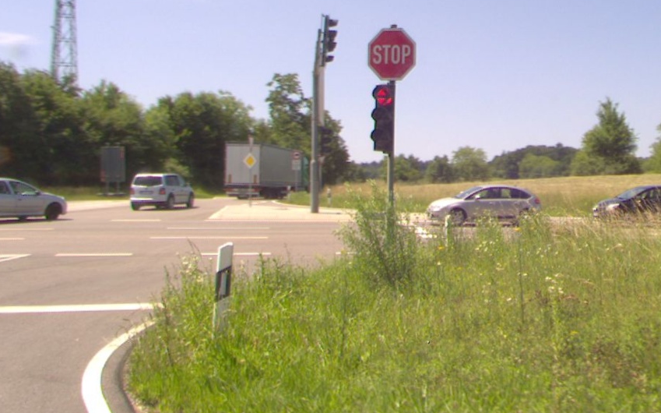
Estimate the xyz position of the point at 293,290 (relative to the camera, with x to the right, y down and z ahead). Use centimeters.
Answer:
(-34, 83, 822)

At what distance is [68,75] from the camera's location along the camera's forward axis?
249 feet

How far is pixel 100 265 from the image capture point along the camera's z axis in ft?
51.4

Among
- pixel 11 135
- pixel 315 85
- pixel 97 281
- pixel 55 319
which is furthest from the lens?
pixel 11 135

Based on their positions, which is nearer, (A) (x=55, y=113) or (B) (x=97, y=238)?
(B) (x=97, y=238)

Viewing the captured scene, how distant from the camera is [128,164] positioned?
7533cm

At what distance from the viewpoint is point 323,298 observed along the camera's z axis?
805 centimetres

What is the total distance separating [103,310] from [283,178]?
5381 centimetres

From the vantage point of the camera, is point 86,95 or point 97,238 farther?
point 86,95

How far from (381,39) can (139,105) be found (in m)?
69.5

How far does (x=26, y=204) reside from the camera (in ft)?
92.9

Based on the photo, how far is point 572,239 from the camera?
410 inches

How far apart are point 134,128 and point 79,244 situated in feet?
197

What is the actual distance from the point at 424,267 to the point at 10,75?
61618mm

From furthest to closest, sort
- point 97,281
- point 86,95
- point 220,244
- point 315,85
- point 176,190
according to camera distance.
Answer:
point 86,95 > point 176,190 > point 315,85 > point 220,244 > point 97,281

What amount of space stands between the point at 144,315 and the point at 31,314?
127 cm

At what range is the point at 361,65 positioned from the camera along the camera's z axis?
13.7 m

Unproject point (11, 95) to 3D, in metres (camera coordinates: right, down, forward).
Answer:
(-23.99, -8.43, 65.29)

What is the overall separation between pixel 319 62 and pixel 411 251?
1953cm

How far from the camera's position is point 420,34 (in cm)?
1333

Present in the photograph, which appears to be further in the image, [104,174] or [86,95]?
[86,95]

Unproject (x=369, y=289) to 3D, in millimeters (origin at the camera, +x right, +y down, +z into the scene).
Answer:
(459, 895, 8726)

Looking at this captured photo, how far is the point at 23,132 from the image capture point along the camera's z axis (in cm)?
6479
